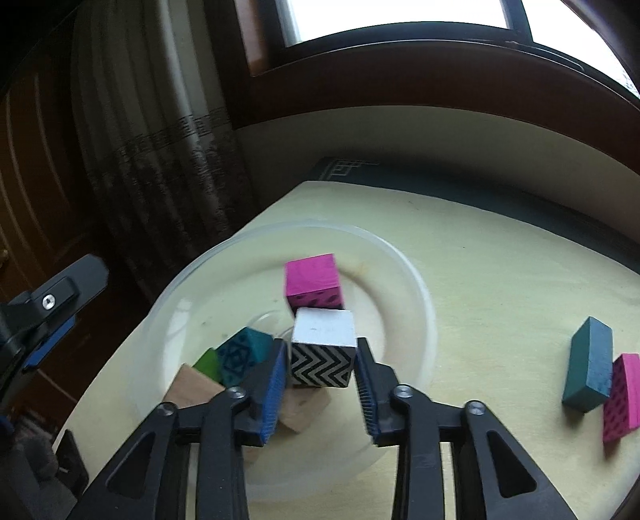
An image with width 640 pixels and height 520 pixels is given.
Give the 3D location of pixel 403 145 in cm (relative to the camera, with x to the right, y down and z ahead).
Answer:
(12.9, -20.6, 33.0)

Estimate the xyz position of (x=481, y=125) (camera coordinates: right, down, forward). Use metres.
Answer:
(0.223, -0.212, 0.238)

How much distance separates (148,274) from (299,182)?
0.484 meters

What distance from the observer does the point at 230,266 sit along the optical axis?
229 millimetres

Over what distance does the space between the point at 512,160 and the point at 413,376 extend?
1.077 feet

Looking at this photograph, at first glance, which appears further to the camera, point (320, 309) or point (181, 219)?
point (181, 219)

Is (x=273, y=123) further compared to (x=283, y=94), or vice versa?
(x=273, y=123)

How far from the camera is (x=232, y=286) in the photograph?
0.224 metres

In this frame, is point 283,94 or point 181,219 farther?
point 181,219

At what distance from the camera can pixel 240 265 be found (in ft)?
0.760

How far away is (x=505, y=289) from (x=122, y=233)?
0.786 metres

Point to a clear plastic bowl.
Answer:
(400, 276)

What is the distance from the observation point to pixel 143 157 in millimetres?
422

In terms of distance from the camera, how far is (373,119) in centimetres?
32.7

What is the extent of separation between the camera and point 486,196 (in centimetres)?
25.8

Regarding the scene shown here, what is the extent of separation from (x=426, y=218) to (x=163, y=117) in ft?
1.900

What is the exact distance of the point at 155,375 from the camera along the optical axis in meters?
0.150

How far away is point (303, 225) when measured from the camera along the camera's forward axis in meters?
0.237

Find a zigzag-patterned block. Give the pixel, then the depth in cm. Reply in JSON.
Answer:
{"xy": [323, 350], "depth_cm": 10.3}
